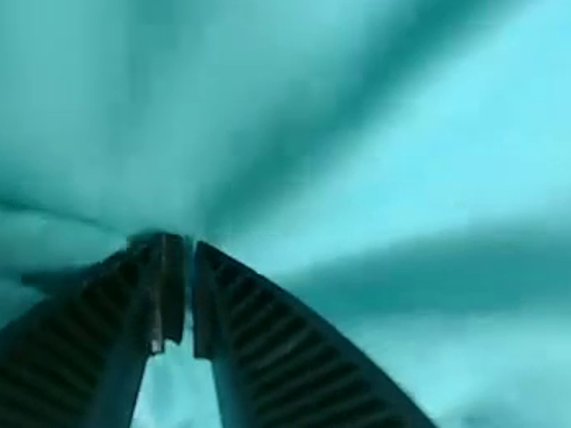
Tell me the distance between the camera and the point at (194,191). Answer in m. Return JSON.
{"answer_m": 0.131}
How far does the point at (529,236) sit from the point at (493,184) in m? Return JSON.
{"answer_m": 0.015}
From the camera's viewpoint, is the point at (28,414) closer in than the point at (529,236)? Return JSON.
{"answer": true}
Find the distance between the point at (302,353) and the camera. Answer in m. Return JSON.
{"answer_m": 0.103}
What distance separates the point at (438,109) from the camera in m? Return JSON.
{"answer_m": 0.136}
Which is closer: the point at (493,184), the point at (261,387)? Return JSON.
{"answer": "point at (261,387)"}
